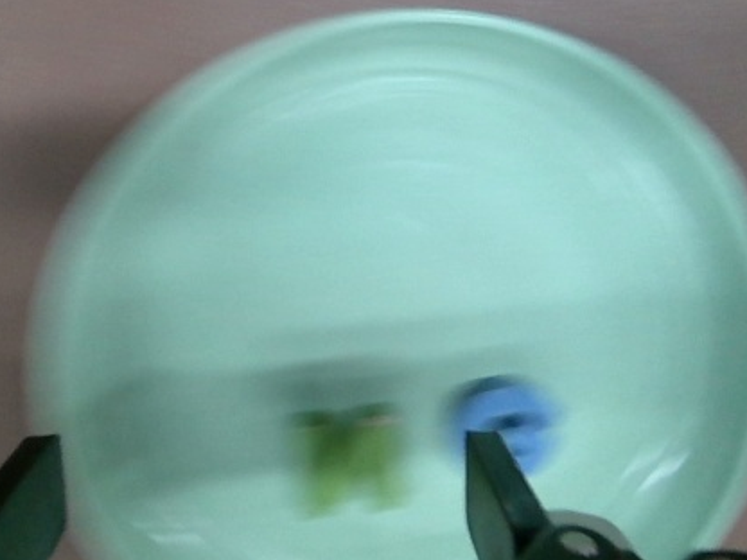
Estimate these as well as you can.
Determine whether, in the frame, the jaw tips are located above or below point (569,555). above
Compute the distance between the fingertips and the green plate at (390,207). 3.0 in
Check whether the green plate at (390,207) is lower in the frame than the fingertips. no
